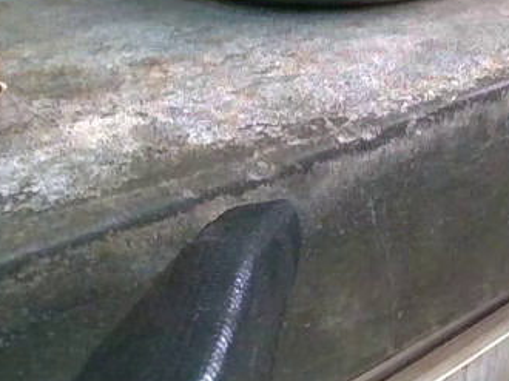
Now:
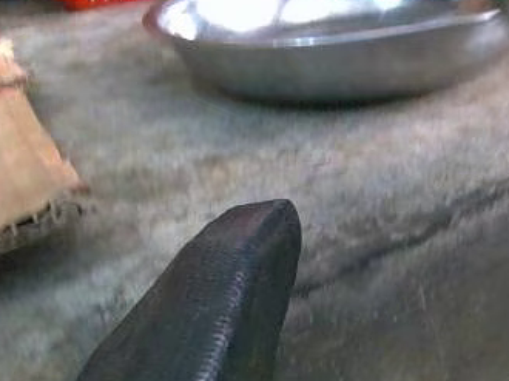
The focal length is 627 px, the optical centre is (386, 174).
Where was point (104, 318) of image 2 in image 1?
[4, 208]
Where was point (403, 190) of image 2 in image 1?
[356, 95]
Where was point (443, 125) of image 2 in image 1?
[406, 39]
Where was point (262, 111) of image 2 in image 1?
[212, 20]
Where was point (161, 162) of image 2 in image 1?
[93, 63]
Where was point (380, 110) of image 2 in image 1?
[339, 23]
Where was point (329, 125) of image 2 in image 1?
[282, 35]
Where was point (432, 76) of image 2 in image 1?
out of view
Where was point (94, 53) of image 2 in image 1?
out of view
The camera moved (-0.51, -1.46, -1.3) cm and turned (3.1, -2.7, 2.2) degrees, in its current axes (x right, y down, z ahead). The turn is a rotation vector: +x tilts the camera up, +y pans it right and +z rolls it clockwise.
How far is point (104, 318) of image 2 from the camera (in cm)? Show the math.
In image 1: (4, 208)
Lens distortion: small
With the camera's turn undone = (4, 208) rotated by (-3.1, 2.7, -2.2) degrees = (44, 255)
Parallax in y = 255 − 318 = -63 px
Pixels from centre = 255 − 174 = 81 px
Depth = (focal length × move down − pixels from centre × move ahead) ÷ parallax = (627 × (-1.46) − 81 × (-1.3)) ÷ (-63) = (-915.42 − (-105.3)) ÷ (-63) = -810.12 ÷ (-63) = 12.9 cm
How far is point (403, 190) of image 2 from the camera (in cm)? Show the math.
In image 1: (356, 95)
Lens distortion: small
With the camera's turn undone = (356, 95) rotated by (-3.1, 2.7, -2.2) degrees = (383, 130)
Parallax in y = 130 − 190 = -60 px
Pixels from centre = 130 − 174 = -44 px
Depth = (focal length × move down − pixels from centre × move ahead) ÷ parallax = (627 × (-1.46) − (-44) × (-1.3)) ÷ (-60) = (-915.42 − 57.2) ÷ (-60) = -972.62 ÷ (-60) = 16.2 cm
